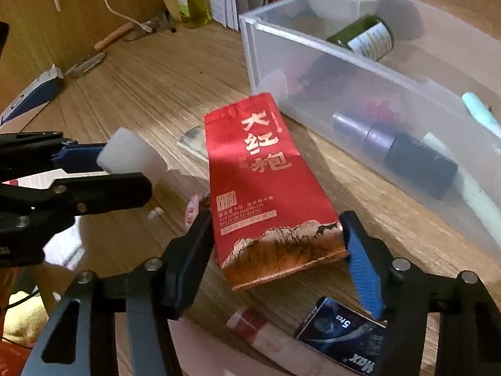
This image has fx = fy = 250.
| the bin at [420, 113] → the red pouch at [268, 185] length | 8 cm |
| depth reading for the bin | 10 cm |
| the red pouch grip opening | 5 cm |
